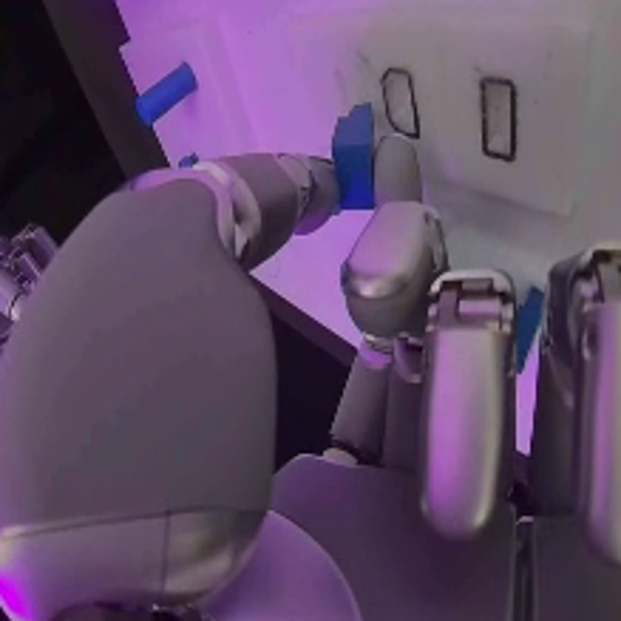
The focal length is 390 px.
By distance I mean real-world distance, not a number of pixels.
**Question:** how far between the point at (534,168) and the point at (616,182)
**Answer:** 2.7 centimetres

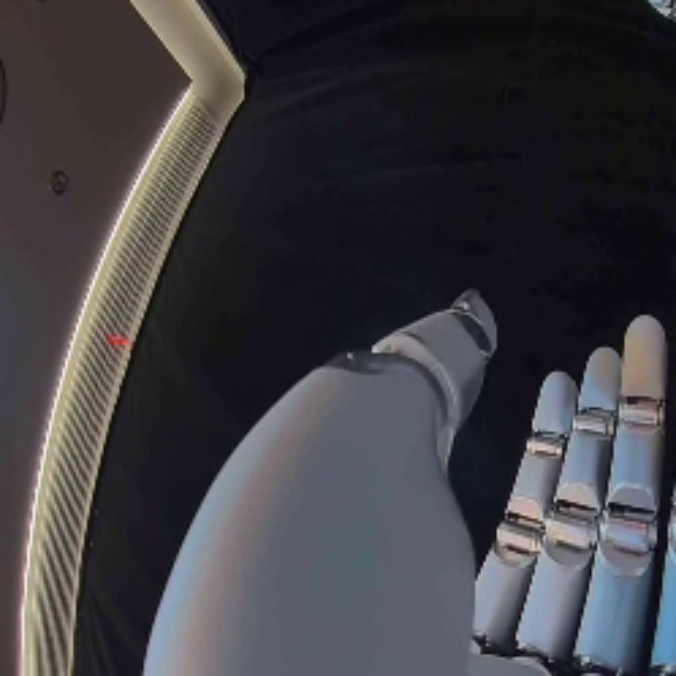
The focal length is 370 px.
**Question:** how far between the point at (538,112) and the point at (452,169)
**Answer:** 25.6 centimetres

